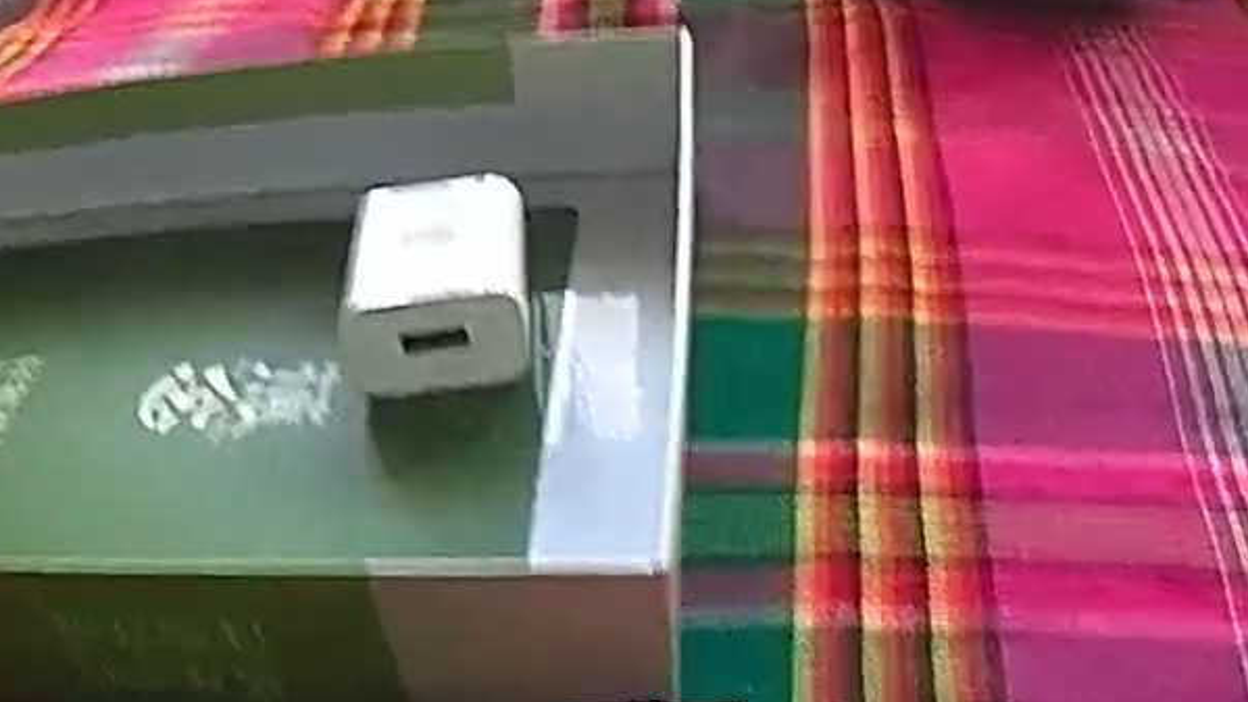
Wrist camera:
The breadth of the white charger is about 3.3 cm.
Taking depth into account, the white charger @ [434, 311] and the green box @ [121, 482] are 6.6 cm apart.
